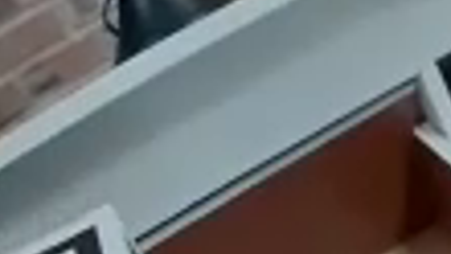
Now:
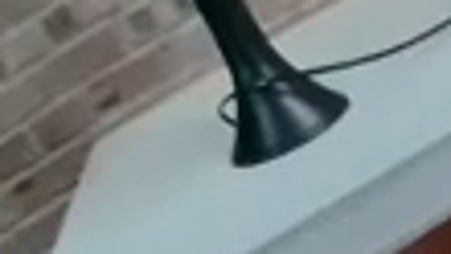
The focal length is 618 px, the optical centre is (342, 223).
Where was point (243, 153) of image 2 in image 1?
[123, 55]
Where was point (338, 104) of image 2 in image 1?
out of view
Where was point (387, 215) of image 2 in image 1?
[276, 110]
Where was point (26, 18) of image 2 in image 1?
out of view
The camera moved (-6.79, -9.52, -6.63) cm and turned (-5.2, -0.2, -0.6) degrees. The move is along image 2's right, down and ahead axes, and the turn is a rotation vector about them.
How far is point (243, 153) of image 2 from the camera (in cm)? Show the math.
Match in image 1: (123, 55)
Lens distortion: too large to triangulate
Depth by eye ~ 43.7 cm
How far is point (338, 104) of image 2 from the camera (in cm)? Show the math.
Match in image 1: out of view, so can't triangulate
Depth by eye ~ 43.5 cm
